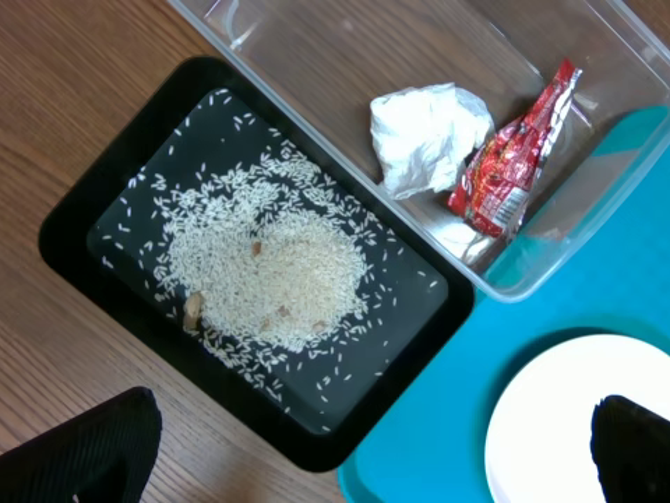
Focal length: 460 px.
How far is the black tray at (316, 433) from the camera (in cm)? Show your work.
True size ≈ 27.7 cm
Opposite edges: (113, 143), (400, 392)
Size in the image = √((400 − 113)² + (392 − 143)²) = 380 px
Distance from the camera = focal length × true size / size in the image = 460 × 27.7 / 380 = 33.5 cm
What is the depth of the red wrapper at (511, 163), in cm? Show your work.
True size ≈ 13.5 cm
Opposite edges: (475, 228), (570, 62)
Size in the image = √((570 − 475)² + (228 − 62)²) = 191 px
Distance from the camera = focal length × true size / size in the image = 460 × 13.5 / 191 = 32.5 cm
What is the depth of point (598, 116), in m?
0.362
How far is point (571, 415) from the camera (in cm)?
37.7
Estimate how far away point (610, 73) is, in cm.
31.0
